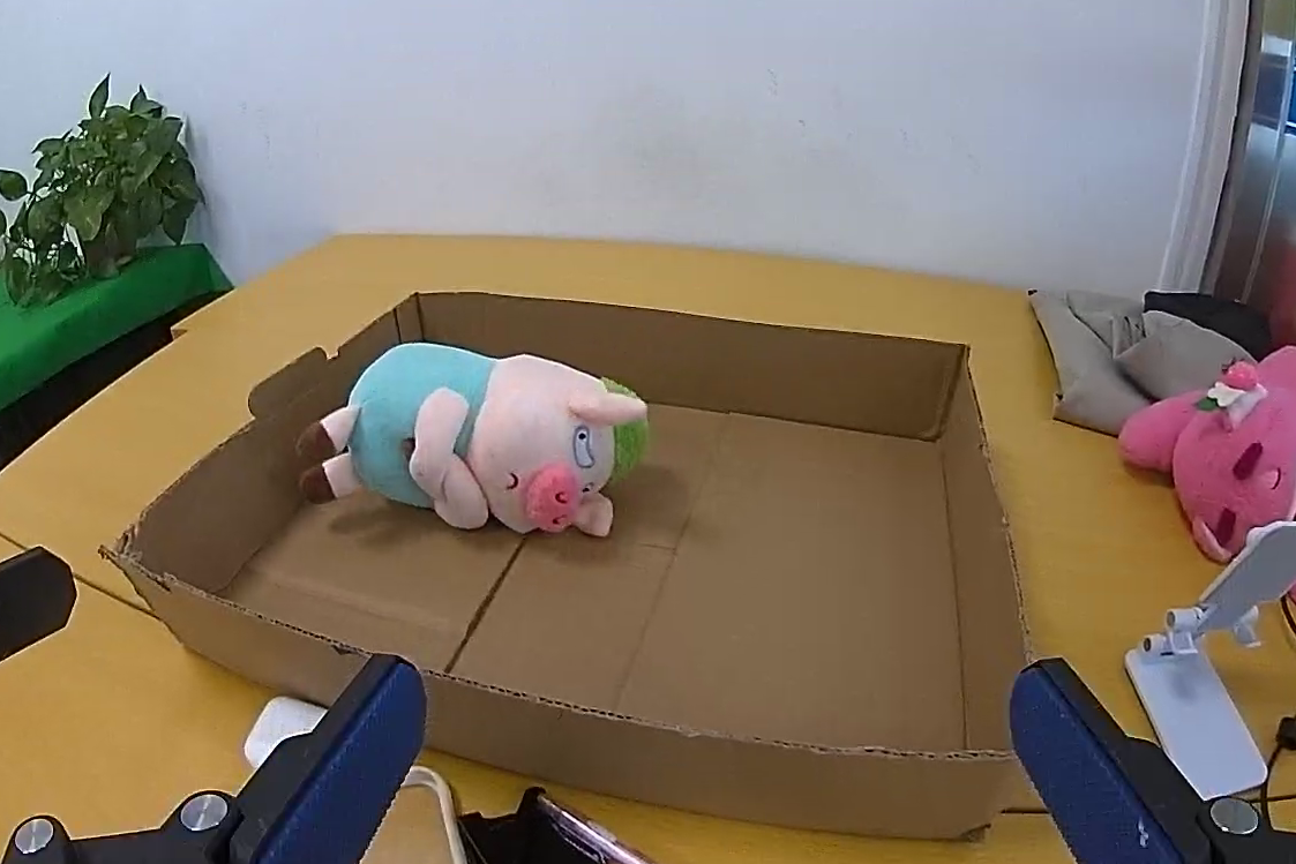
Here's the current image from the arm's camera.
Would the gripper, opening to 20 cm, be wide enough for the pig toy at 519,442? Yes.
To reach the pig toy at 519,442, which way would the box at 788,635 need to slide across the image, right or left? left
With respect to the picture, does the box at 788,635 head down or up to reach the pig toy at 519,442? up
